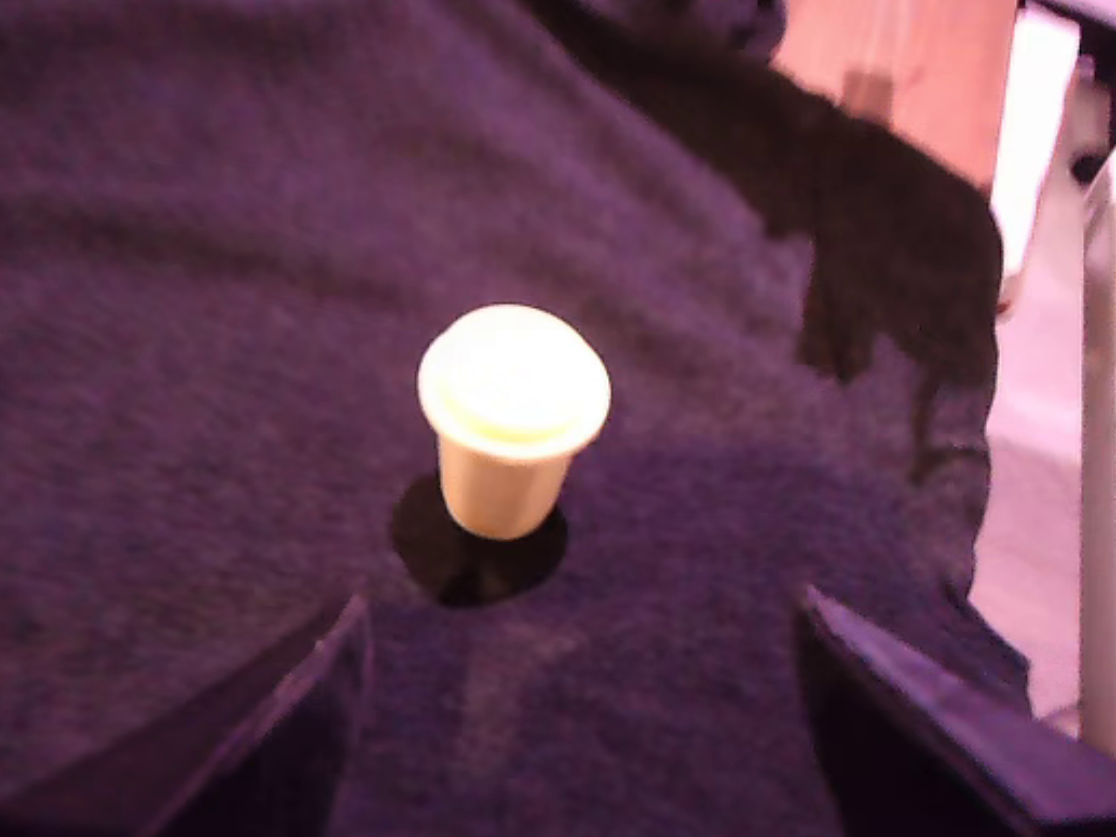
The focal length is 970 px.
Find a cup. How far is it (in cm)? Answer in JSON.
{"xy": [514, 389], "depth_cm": 18.3}
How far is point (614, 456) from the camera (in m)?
0.224
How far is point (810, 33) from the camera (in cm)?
38.9
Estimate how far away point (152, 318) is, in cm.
23.6
